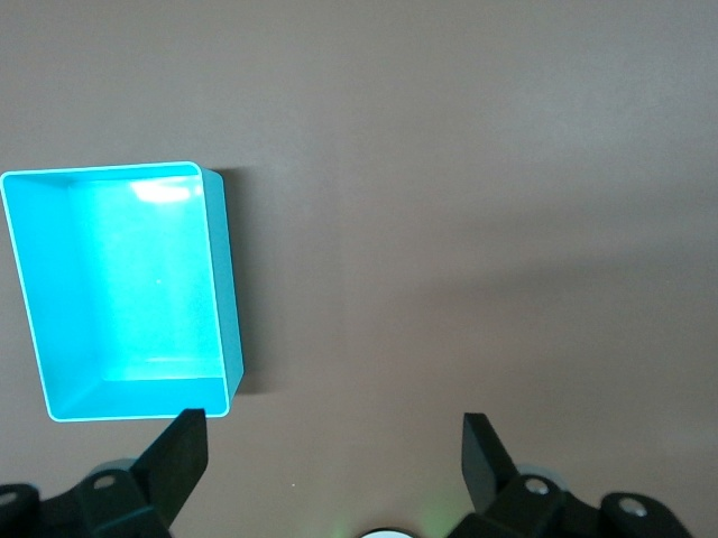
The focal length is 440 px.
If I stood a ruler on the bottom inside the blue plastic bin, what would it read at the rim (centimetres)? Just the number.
9.5

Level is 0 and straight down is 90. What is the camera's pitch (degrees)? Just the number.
79

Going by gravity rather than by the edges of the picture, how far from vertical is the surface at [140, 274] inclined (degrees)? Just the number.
90

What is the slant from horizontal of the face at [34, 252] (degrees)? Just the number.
87

